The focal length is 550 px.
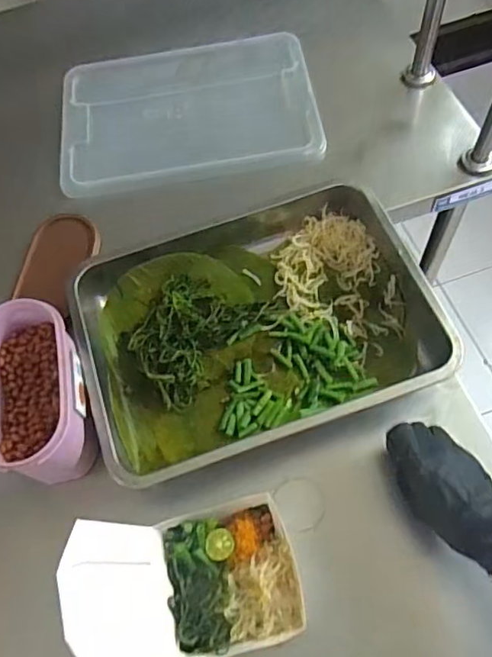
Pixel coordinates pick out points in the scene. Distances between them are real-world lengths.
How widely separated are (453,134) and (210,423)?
1.776ft

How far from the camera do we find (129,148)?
82.8 centimetres

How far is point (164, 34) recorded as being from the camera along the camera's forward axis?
3.306 feet

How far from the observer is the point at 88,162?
0.82 meters

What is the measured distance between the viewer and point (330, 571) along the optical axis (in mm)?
571

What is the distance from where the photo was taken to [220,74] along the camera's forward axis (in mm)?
880

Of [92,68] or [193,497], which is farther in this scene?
[92,68]

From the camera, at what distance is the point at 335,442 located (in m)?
0.60

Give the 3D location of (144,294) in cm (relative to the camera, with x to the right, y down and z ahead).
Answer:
(-13.0, -4.4, 70.6)

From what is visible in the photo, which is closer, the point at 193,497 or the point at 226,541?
the point at 226,541

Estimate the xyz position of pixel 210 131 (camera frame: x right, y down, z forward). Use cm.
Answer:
(-5.3, -29.8, 83.7)

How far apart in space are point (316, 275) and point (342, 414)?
20.0cm

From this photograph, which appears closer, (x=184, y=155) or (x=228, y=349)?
(x=228, y=349)

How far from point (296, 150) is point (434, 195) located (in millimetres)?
203

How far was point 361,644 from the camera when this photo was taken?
555 mm

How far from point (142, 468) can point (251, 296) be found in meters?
0.25

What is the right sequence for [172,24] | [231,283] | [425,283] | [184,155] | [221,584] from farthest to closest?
[172,24] > [184,155] > [231,283] > [425,283] > [221,584]

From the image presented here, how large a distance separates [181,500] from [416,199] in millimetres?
503

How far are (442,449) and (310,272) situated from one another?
0.28m

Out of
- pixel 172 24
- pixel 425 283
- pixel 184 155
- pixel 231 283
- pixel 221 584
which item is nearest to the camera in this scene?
pixel 221 584

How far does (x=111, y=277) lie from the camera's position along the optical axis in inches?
27.25

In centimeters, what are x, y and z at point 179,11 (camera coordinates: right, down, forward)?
(-12.2, -58.3, 101.8)

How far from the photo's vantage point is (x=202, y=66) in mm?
891
